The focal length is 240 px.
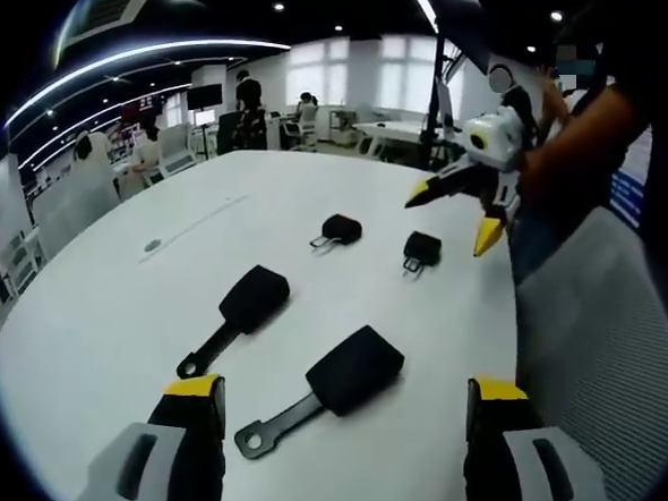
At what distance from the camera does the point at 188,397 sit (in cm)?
6.7

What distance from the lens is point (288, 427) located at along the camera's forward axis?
150 mm

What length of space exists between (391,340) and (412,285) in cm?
9.1

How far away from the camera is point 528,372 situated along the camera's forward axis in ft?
0.58

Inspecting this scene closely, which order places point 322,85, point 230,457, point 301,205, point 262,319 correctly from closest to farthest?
point 230,457, point 262,319, point 301,205, point 322,85

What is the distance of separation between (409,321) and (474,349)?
0.08m

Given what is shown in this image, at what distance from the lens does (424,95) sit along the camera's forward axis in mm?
3241

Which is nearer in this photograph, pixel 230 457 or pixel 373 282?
pixel 230 457

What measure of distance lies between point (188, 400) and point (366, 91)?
4.68 meters

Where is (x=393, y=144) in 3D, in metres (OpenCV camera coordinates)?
(0.621, -1.148, 2.351)

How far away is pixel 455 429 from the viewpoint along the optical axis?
14.0cm

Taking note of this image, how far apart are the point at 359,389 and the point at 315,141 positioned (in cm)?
480.3

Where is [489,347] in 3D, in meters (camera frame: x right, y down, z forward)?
(0.166, 0.102, 0.203)

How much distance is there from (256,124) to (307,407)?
3266mm

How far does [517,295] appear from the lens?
0.27m

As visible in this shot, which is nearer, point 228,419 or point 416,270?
point 228,419

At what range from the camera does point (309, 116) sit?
12.945ft

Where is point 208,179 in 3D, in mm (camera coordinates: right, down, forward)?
(-418, -240, 701)

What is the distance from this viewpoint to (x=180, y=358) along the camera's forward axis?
0.649 ft

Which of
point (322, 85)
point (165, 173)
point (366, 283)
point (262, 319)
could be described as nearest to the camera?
point (262, 319)

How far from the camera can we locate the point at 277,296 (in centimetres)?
25.0

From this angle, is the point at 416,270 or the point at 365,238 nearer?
the point at 416,270

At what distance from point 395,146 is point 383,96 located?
6.574ft
